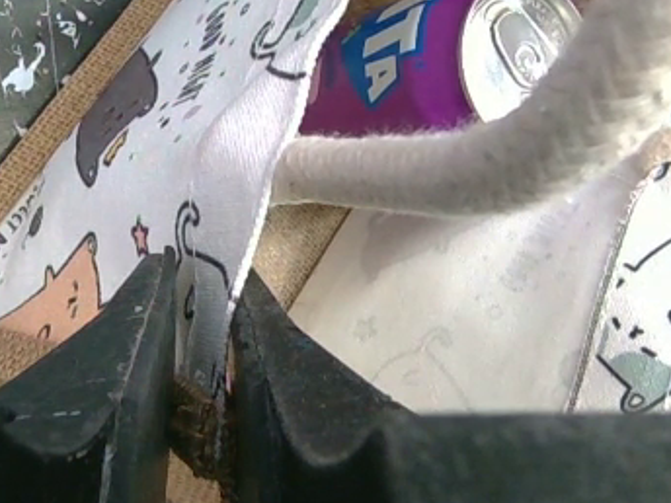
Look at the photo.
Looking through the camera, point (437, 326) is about 10 inches away.
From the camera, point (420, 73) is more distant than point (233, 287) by 4 inches.
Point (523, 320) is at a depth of 10 inches.
